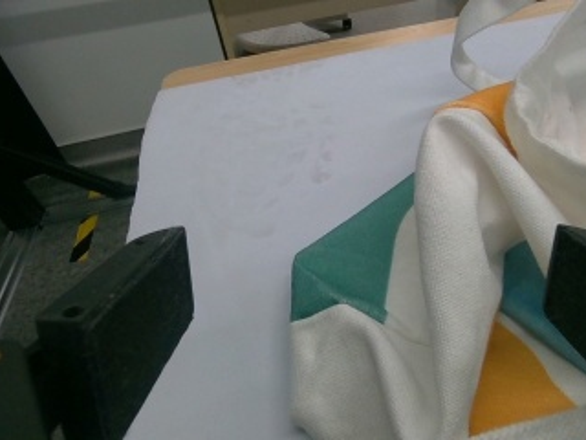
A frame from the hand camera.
> Please determine whether the surface at x=220, y=233 is closer to the camera than the bag at x=522, y=275. Return a boolean.
false
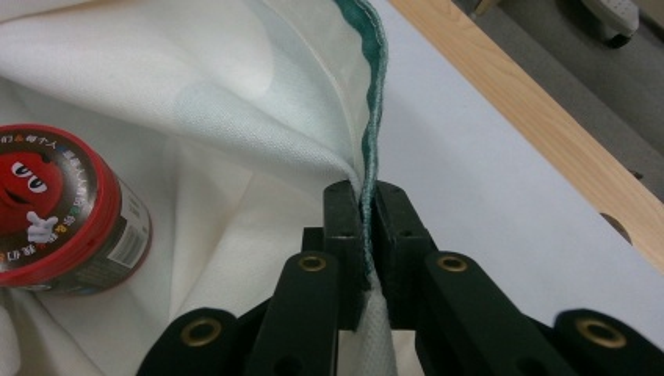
> Please determine whether the surface at x=490, y=21 is closer to the camera than the surface at x=497, y=213. Return a boolean.
false
